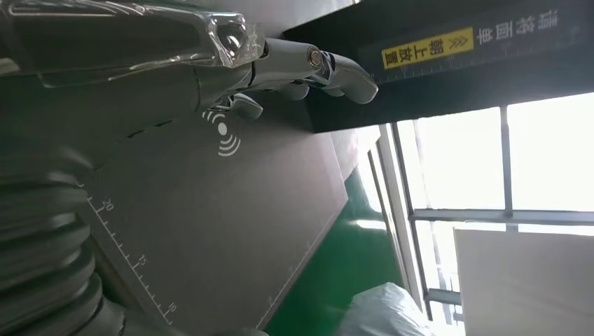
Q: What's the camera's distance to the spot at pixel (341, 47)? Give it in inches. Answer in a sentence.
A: The camera is separated from the spot at pixel (341, 47) by 16.6 inches.
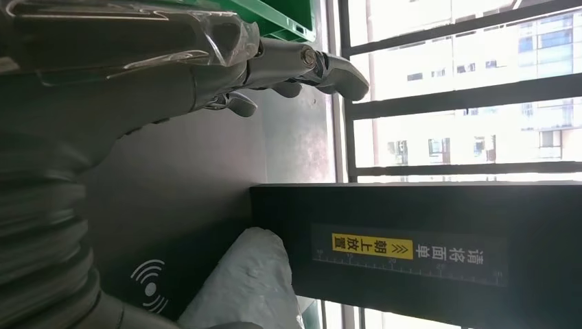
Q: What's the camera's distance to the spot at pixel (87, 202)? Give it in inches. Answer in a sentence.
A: The camera is separated from the spot at pixel (87, 202) by 10.0 inches.
